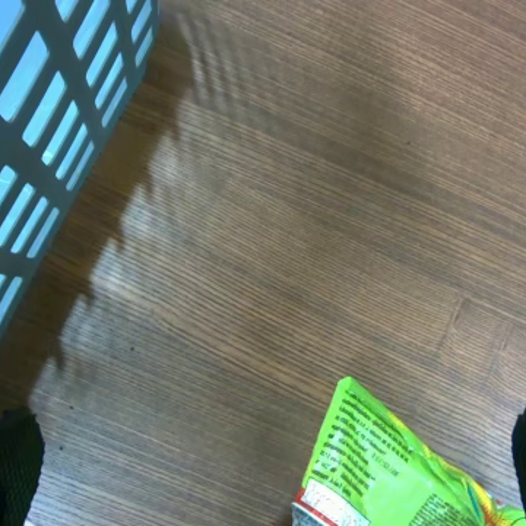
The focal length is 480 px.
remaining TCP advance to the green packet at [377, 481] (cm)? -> 10.4 cm
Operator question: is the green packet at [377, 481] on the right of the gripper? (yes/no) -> yes
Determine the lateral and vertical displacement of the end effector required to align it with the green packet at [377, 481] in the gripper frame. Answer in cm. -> right: 5.2 cm / down: 14.1 cm
